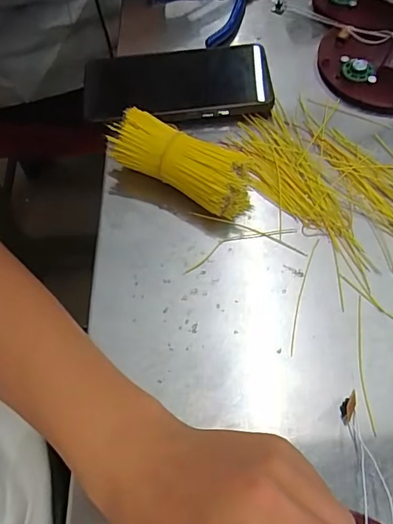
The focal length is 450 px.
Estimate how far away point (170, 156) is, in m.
0.333
